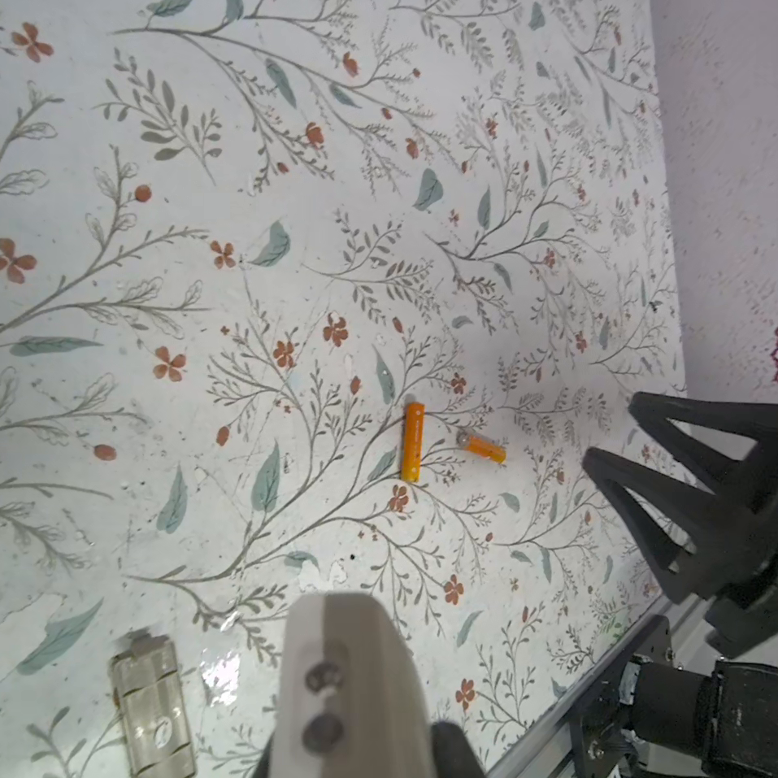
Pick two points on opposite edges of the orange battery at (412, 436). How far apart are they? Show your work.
Actual size ≈ 4.3 cm
Edges: (409, 482), (415, 403)
Size in pixels = √((415 − 409)² + (482 − 403)²) = 79 px
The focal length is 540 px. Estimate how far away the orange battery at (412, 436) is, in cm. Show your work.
Distance from the camera = focal length × actual size ÷ size in pixels = 540 × 4.3 ÷ 79 = 29.4 cm
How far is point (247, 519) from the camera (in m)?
0.25
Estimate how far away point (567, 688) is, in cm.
43.4
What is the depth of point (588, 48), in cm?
51.0
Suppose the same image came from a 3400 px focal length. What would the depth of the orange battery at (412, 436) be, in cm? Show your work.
Distance from the camera = focal length × actual size ÷ size in pixels = 3400 × 4.3 ÷ 79 = 185.1 cm
